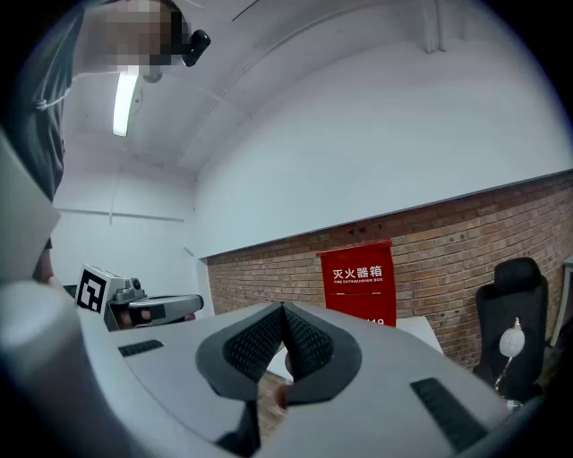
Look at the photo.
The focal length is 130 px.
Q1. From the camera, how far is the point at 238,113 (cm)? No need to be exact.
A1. About 141 centimeters

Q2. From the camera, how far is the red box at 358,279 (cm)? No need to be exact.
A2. About 56 centimeters

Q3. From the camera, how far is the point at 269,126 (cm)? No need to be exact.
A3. About 126 centimeters

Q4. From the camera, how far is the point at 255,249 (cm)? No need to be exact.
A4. About 148 centimeters

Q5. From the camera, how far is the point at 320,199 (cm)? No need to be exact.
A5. About 91 centimeters

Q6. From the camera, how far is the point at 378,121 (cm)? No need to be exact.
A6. About 67 centimeters

